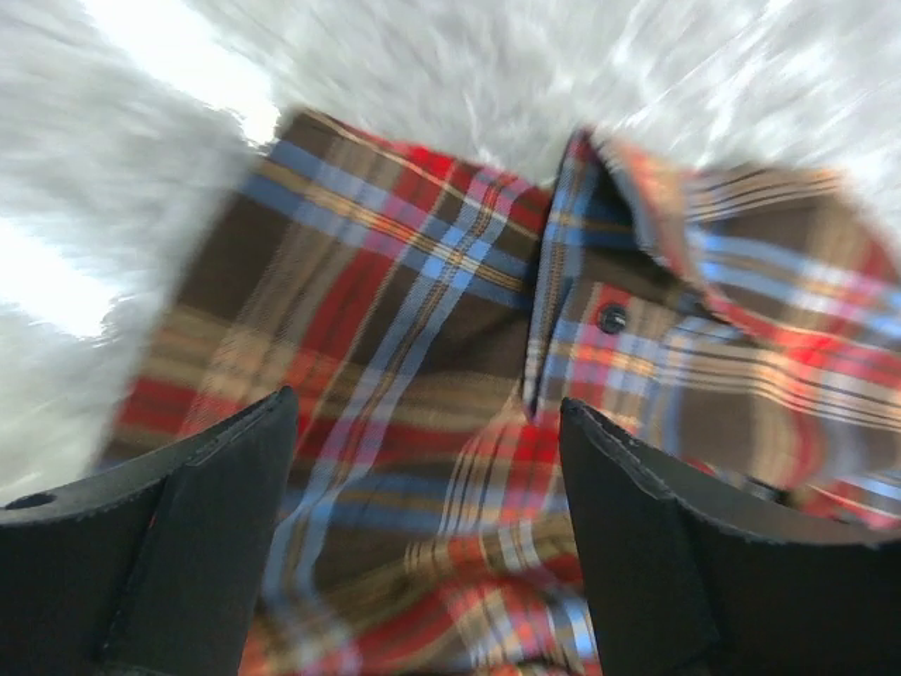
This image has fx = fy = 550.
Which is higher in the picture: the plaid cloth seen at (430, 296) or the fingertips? the plaid cloth seen at (430, 296)
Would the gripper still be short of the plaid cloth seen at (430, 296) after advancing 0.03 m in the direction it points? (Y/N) Y
